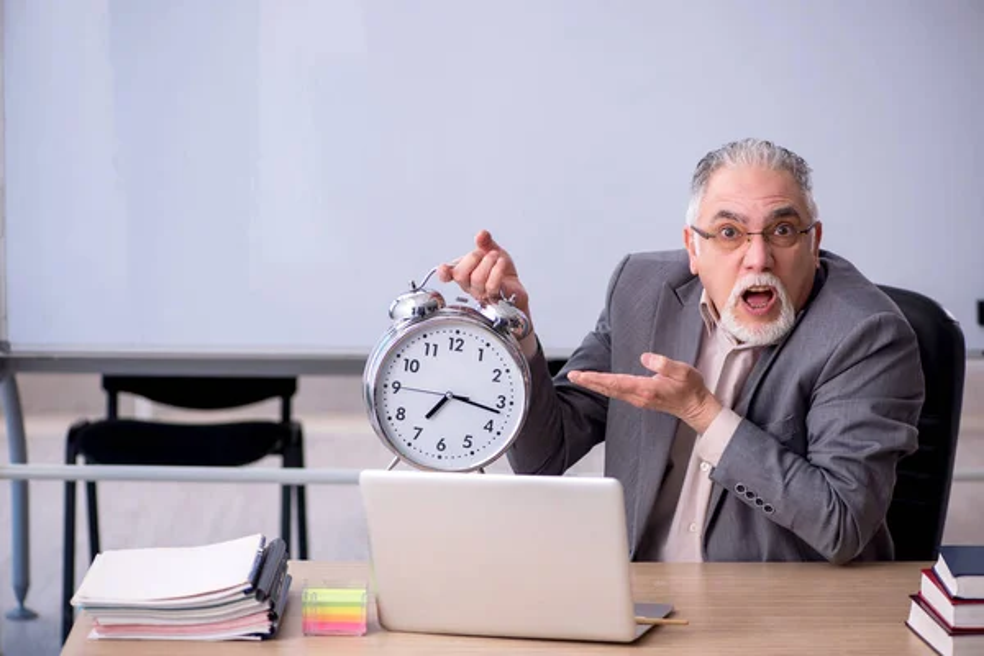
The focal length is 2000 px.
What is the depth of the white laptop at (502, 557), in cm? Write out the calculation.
Edges: (368, 547), (628, 557)
Real size ≈ 32.7 cm
Apparent size = √((628 - 368)² + (557 - 547)²) = 260 px
Distance = focal length × real size / apparent size = 2000 × 32.7 / 260 = 251.5 cm
